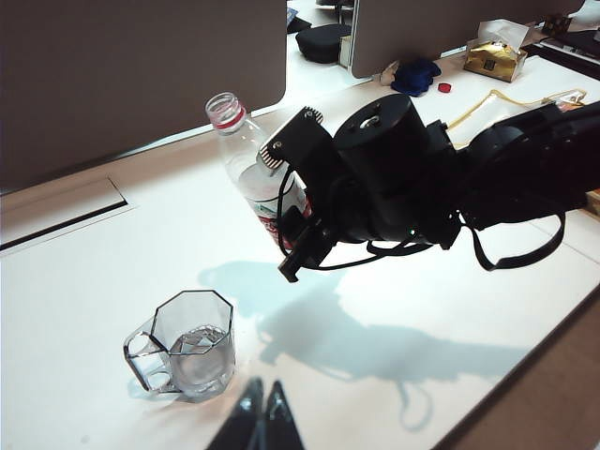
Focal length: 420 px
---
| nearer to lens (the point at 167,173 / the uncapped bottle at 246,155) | uncapped bottle at 246,155 |
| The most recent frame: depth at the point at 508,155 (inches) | 11.4 |
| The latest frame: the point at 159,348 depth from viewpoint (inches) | 15.8 |
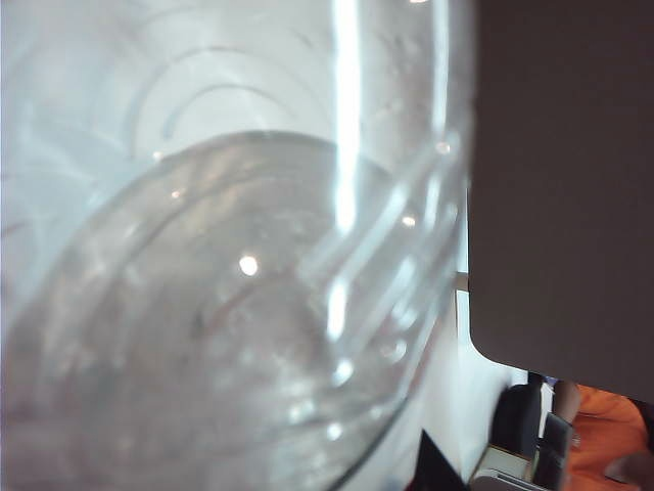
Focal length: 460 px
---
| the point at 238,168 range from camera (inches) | 10.6 |
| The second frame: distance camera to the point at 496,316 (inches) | 21.7 |
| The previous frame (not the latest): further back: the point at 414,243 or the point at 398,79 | point at 398,79 |
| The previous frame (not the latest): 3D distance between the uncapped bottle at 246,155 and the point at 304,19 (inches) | 49.8 |
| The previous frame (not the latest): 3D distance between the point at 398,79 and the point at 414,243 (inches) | 33.9 |
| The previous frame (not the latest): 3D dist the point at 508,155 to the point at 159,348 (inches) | 13.3 |
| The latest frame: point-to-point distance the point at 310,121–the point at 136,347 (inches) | 7.1 |
